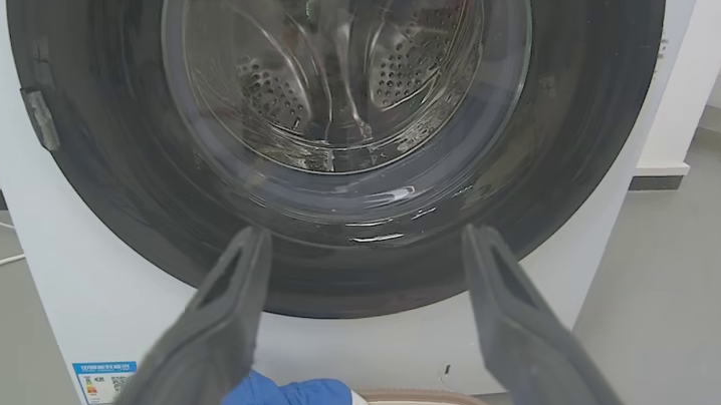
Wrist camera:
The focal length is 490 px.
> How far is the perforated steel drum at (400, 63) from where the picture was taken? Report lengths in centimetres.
46.2 cm
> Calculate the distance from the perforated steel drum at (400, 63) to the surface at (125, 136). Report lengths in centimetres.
24.7 cm
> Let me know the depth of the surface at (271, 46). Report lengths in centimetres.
44.3 cm
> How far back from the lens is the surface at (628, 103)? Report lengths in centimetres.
41.2 cm
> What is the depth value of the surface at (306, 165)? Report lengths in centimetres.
50.0 cm
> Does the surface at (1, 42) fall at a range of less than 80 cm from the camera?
Yep
